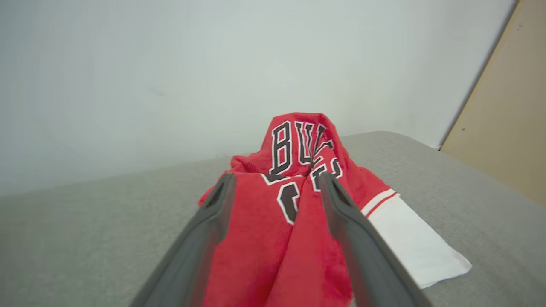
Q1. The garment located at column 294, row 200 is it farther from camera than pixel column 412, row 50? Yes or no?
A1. No.

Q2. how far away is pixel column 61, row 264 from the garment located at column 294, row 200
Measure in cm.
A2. About 21.5 cm.

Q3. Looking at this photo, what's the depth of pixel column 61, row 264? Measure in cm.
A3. About 17.6 cm.

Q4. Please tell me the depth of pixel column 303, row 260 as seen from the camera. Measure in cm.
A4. About 16.2 cm.

